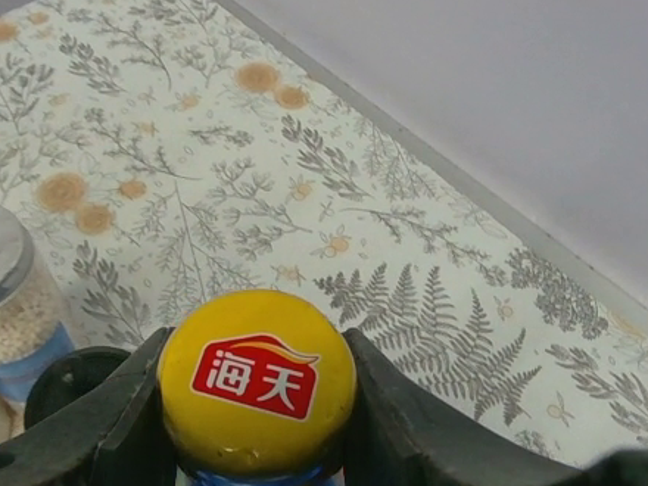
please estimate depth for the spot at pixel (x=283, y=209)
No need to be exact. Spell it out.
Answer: four hundred eighty-six millimetres
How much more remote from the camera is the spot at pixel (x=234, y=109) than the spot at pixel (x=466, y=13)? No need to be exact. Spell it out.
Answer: one hundred millimetres
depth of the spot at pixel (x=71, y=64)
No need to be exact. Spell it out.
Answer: five hundred seventy-one millimetres
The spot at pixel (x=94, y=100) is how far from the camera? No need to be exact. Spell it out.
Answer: five hundred forty-three millimetres
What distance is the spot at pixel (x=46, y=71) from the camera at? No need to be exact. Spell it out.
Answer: five hundred sixty-four millimetres
